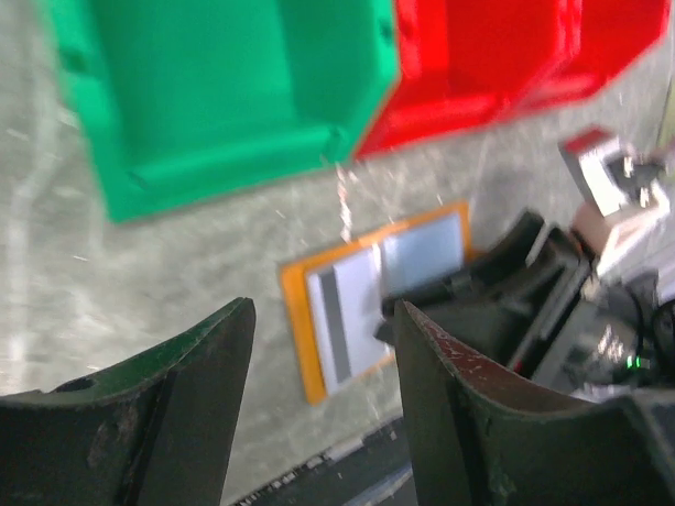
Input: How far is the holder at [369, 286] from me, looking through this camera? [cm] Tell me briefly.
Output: Maybe 29.3 centimetres.
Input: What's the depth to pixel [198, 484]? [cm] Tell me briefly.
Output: Roughly 9.5 centimetres.
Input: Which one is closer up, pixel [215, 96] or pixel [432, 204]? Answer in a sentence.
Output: It looks like pixel [215, 96] is nearer.
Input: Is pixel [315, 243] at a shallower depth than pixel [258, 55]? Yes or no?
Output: no
